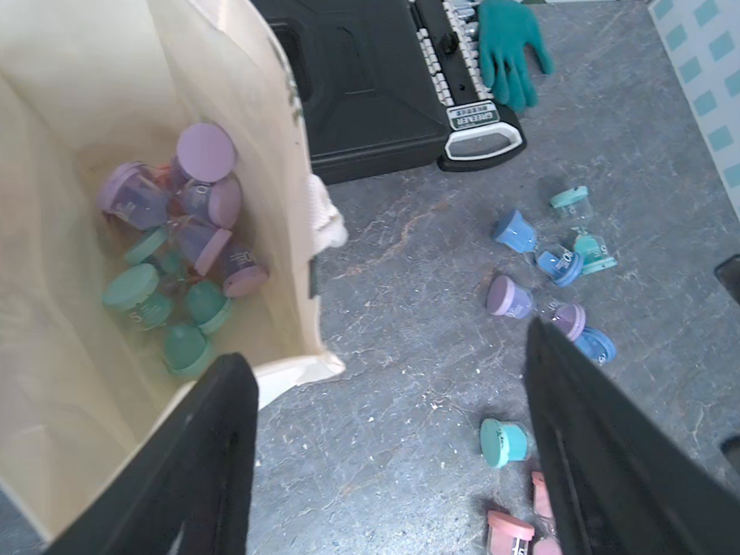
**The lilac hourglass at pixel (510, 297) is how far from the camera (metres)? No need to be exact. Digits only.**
0.47

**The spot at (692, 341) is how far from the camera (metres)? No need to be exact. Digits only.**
0.52

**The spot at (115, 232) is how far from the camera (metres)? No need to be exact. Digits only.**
0.33

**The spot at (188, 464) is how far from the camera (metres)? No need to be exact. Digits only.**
0.07

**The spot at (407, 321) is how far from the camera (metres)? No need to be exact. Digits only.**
0.45

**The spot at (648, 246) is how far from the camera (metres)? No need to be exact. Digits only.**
0.55

